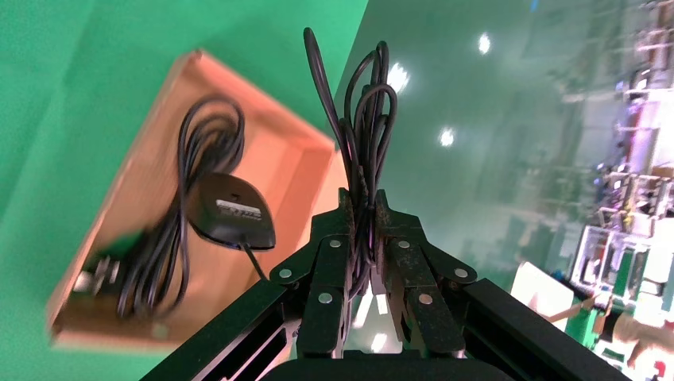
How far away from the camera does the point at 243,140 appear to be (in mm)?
331

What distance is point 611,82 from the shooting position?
2964 mm

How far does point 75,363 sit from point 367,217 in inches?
12.09

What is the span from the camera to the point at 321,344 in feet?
0.245

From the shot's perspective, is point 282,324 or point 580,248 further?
point 580,248

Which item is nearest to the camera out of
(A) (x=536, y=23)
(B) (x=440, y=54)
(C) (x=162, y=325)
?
(C) (x=162, y=325)

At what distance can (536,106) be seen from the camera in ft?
7.737

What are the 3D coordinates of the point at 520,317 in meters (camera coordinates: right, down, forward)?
(0.044, 0.030, 0.084)

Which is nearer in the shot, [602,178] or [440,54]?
[440,54]

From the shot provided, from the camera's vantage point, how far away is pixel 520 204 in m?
2.438

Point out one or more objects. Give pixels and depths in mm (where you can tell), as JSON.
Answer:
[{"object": "power cord", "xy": [171, 237]}, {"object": "mouse", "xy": [232, 213]}, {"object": "box", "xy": [297, 182], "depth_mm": 396}]

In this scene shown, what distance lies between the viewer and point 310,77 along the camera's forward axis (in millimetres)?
393

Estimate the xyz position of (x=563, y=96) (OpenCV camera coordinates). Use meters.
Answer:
(1.651, -0.724, 2.534)

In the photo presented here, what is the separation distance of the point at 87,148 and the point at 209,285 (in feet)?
0.550

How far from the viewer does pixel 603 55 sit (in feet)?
9.281

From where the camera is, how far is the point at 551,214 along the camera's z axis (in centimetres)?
272.9

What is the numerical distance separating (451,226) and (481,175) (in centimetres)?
36.9

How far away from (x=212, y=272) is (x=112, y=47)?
0.219m
